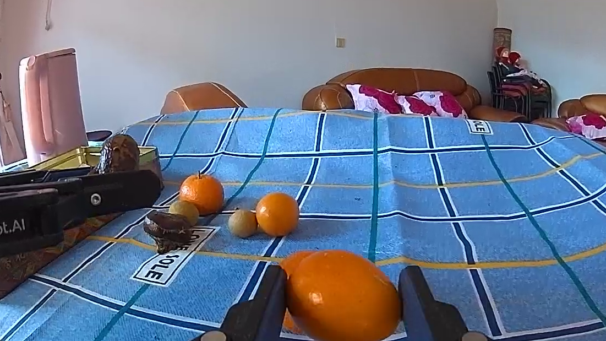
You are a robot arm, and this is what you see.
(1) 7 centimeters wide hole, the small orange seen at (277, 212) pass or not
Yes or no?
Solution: Yes.
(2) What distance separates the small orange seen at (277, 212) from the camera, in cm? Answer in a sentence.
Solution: In this image, the depth of the small orange seen at (277, 212) is roughly 26.9 centimeters.
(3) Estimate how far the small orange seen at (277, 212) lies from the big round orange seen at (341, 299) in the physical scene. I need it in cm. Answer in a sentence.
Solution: The distance separating the big round orange seen at (341, 299) and the small orange seen at (277, 212) is roughly 17.5 centimeters.
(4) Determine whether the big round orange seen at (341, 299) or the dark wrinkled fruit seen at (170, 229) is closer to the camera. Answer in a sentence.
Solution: Of the big round orange seen at (341, 299) and the dark wrinkled fruit seen at (170, 229), the camera is closer to the big round orange.
